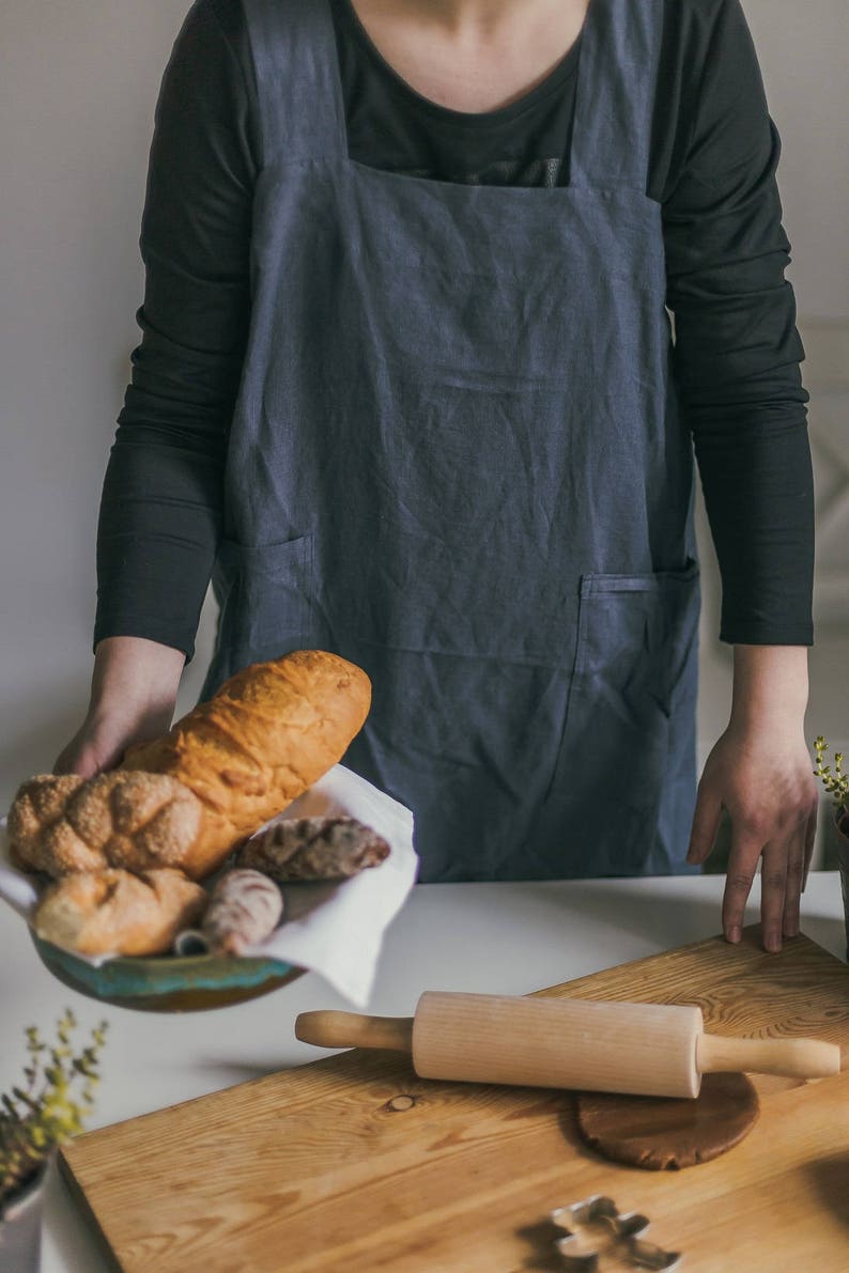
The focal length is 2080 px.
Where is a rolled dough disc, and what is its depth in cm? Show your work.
Position in the image: (669, 1123)
Edges: (581, 1134), (757, 1113)
Apparent size = √((757 − 581)² + (1134 − 1113)²) = 177 px
Physical size ≈ 12.8 cm
Depth = focal length × physical size ÷ apparent size = 2080 × 12.8 ÷ 177 = 150.4 cm
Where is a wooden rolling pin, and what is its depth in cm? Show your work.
Position in the image: (567, 1044)
Edges: (295, 1025), (837, 1064)
Apparent size = √((837 − 295)² + (1064 − 1025)²) = 543 px
Physical size ≈ 40.1 cm
Depth = focal length × physical size ÷ apparent size = 2080 × 40.1 ÷ 543 = 153.6 cm
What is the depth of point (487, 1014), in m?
1.55
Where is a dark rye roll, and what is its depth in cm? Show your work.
Position in the image: (313, 849)
Edges: (238, 853), (388, 845)
Apparent size = √((388 − 238)² + (853 − 845)²) = 150 px
Physical size ≈ 10.1 cm
Depth = focal length × physical size ÷ apparent size = 2080 × 10.1 ÷ 150 = 140.1 cm
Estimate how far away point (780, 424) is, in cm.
182.8
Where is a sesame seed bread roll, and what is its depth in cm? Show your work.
Position in the image: (102, 824)
Edges: (8, 826), (201, 819)
Apparent size = √((201 − 8)² + (826 − 819)²) = 193 px
Physical size ≈ 12.8 cm
Depth = focal length × physical size ÷ apparent size = 2080 × 12.8 ÷ 193 = 137.9 cm
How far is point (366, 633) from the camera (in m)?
1.97
